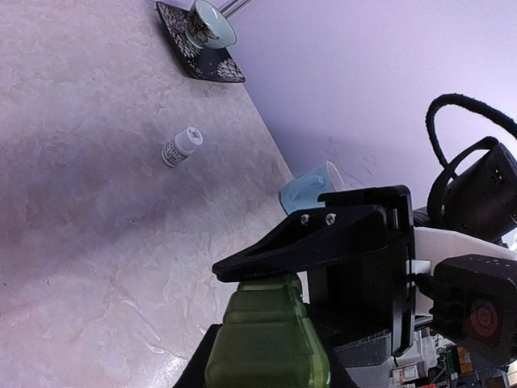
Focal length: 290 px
Along its longest axis, the small white vial measures 5.6 cm.
To grasp the small white vial, the gripper must open about 2.7 cm.
Measured from the camera, the pale blue mug at [300, 193] is 51.1 cm away.
